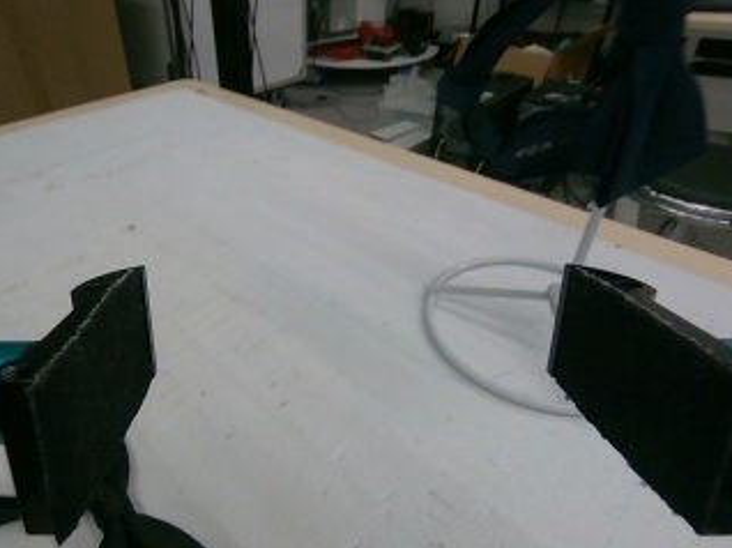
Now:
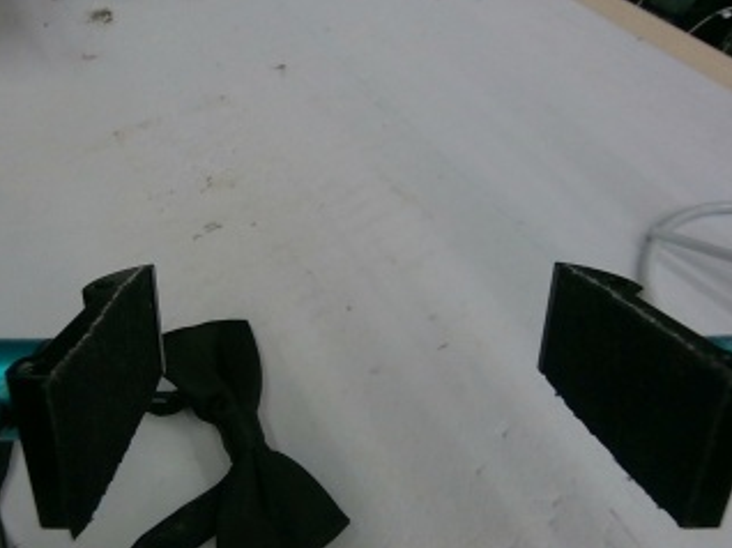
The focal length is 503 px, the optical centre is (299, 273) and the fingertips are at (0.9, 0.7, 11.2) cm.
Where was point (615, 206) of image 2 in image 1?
[401, 276]
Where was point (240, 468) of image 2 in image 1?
[111, 536]
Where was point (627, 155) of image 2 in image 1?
[404, 242]
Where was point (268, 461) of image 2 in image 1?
[137, 523]
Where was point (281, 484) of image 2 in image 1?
[151, 539]
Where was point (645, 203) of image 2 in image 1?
[421, 271]
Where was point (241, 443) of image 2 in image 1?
[110, 514]
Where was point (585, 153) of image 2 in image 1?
[374, 246]
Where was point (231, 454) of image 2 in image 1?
[103, 528]
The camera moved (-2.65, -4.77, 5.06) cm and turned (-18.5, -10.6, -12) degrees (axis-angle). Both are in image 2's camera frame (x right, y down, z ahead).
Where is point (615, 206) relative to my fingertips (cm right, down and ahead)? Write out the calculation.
Same point in image 1: (401, 276)
Lens distortion: small
With the camera's turn undone = (401, 276) rotated by (18.5, 10.6, 12) degrees = (525, 139)
Shift in x = 525 - 615 = -90 px
Pixels from centre = 525 - 299 = 226 px
Depth = (focal length * move right - pixels from centre * move ahead) / shift = (503 * (-2.65) - 226 * 5.06) / (-90) = (-1332.95 - 1143.56) / (-90) = -2476.51 / (-90) = 27.5 cm
Right of the camera: about 17.5 cm
Down from the camera: about -3.7 cm
From the fingertips = (right, down, depth) - fingertips = (17.5, -3.7, 27.5) - (0.9, 0.7, 11.2) = (16.6, -4.4, 16.3) cm
Between the fingers? no
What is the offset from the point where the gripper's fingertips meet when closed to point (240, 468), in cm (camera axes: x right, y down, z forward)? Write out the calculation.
Same point in image 1: (111, 536)
Lens distortion: small
With the camera's turn undone = (111, 536) rotated by (18.5, 10.6, 12) degrees = (196, 318)
Shift in y = 318 - 468 = -150 px
Pixels from centre = 318 - 273 = 45 px
Depth = (focal length * move down - pixels from centre * move ahead) / shift = (503 * (-4.77) - 45 * 5.06) / (-150) = (-2399.31 - 227.7) / (-150) = -2627.01 / (-150) = 17.5 cm
Right of the camera = (x - centre x) * depth / focal length = (240 - 299) * 17.5 / 503 = -2.1 cm
Down from the camera = (y - centre y) * depth / focal length = (468 - 273) * 17.5 / 503 = 6.8 cm
From the fingertips = (right, down, depth) - fingertips = (-2.1, 6.8, 17.5) - (0.9, 0.7, 11.2) = (-3.0, 6.1, 6.3) cm
Between the fingers? no
